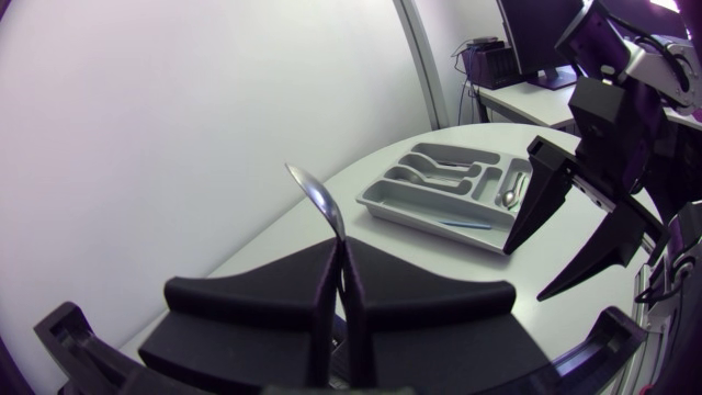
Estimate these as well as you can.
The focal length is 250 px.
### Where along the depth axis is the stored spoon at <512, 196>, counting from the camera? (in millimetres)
435

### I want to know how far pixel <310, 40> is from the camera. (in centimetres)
74.0

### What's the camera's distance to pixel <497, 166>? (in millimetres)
484

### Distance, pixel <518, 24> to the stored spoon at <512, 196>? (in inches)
32.5

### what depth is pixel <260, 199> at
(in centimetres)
71.3

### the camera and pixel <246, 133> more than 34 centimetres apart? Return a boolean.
true

